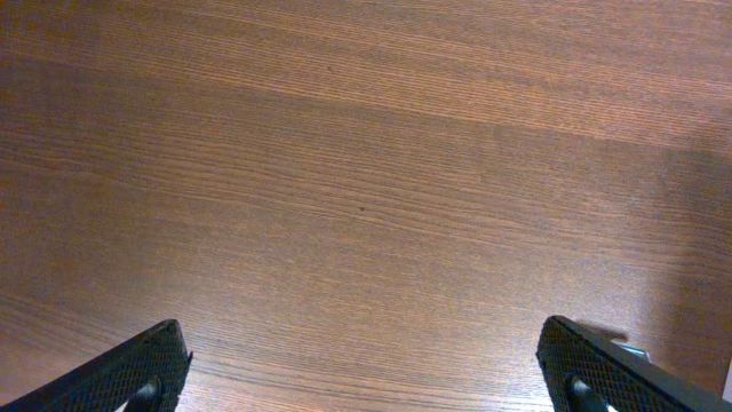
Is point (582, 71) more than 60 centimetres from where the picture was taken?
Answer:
No.
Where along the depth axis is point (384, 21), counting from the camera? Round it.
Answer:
~0.33 metres.
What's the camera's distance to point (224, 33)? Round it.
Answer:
~0.34 metres.
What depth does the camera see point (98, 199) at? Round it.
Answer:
~0.35 metres.
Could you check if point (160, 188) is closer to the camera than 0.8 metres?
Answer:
Yes.
